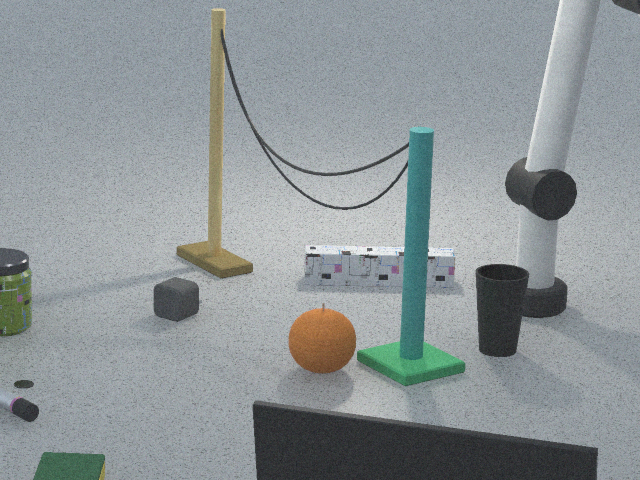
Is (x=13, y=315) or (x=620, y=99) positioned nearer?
(x=13, y=315)

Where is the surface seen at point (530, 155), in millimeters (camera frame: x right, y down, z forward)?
(270, -109, 2727)

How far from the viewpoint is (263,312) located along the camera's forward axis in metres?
2.748

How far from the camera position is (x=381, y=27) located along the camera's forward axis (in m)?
4.426

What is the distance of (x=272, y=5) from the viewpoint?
15.110 feet

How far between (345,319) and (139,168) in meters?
0.913

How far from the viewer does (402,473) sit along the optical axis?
192.6cm

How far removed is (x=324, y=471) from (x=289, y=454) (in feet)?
0.117

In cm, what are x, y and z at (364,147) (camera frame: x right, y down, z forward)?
(7.4, -15.4, 352.7)

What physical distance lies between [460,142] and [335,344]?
112.4cm

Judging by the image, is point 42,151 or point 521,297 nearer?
point 521,297

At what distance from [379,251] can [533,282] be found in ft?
0.734

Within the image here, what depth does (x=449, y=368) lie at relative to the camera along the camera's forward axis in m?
2.549

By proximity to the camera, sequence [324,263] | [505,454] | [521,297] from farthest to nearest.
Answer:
[324,263], [521,297], [505,454]

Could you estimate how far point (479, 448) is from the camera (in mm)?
1888

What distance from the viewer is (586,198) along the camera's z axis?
3285 millimetres

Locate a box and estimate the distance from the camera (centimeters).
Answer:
(372, 266), 285.0 centimeters

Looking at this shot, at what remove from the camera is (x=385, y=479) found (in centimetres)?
193.5
